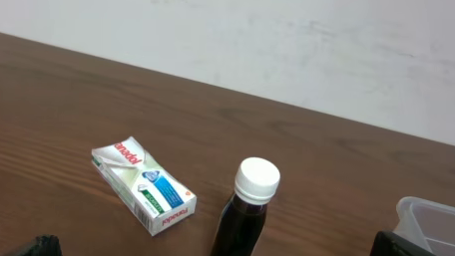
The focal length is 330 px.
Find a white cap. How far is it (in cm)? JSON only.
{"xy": [258, 173], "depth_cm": 22.2}
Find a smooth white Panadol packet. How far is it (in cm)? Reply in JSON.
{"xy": [159, 199], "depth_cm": 29.5}
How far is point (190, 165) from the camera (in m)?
0.40
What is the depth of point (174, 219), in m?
0.30
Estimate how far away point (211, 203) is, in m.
0.35
